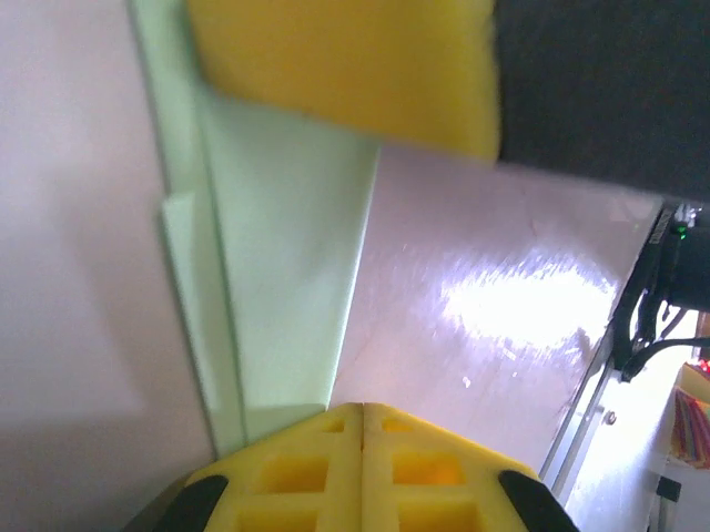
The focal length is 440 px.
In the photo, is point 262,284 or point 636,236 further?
point 636,236

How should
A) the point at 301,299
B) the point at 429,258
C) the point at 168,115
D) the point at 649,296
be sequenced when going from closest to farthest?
the point at 168,115
the point at 301,299
the point at 429,258
the point at 649,296

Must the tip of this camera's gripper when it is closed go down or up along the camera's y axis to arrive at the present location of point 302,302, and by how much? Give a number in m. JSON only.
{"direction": "up", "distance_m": 0.028}

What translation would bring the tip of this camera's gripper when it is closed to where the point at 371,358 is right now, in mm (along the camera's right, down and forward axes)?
(2, -14, 5)

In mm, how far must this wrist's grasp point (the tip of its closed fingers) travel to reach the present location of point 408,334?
26

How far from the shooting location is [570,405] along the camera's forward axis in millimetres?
230

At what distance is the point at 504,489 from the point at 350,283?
46 millimetres

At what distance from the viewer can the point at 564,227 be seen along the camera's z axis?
0.586 feet

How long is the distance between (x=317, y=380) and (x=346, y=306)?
0.016 meters

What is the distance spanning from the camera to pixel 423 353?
4.50 inches

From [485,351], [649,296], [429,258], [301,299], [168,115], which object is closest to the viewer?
[168,115]

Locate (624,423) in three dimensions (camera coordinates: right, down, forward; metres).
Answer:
(0.218, 0.129, 0.351)

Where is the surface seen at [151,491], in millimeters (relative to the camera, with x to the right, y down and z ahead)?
(-31, 34, 65)

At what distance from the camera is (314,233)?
0.264ft

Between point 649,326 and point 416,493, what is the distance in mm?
314

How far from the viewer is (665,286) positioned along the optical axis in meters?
0.311

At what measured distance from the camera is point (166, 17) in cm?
5.6

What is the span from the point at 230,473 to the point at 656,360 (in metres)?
0.484

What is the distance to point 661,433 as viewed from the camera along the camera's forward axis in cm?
56.2

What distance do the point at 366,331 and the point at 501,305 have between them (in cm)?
6.8

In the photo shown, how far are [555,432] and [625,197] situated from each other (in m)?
0.138

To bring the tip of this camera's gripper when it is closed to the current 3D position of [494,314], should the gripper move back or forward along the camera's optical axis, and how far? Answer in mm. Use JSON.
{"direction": "forward", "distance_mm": 49}

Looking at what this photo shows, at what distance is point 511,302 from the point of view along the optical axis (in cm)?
15.2

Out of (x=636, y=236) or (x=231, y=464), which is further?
(x=636, y=236)

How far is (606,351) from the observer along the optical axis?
0.273 m

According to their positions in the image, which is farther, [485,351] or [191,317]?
[485,351]

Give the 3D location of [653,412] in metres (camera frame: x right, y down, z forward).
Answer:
(0.332, 0.164, 0.480)
